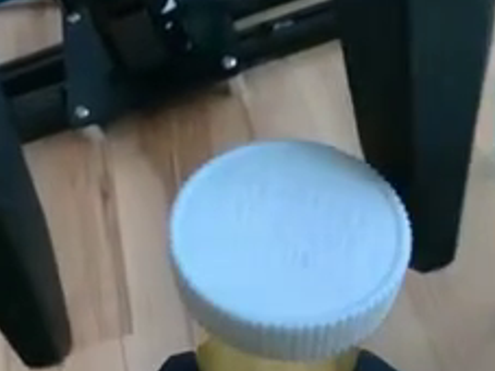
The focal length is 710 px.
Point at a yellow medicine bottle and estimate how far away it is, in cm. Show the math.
Pixel: (291, 223)
Endpoints: (206, 332), (395, 295)
Size in pixels = √((395 − 206)² + (332 − 295)²) = 193 px
Actual size ≈ 2.0 cm
Distance = focal length × actual size / size in pixels = 710 × 2.0 / 193 = 7.4 cm
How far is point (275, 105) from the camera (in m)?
0.470
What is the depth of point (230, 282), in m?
0.074
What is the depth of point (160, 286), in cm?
41.9
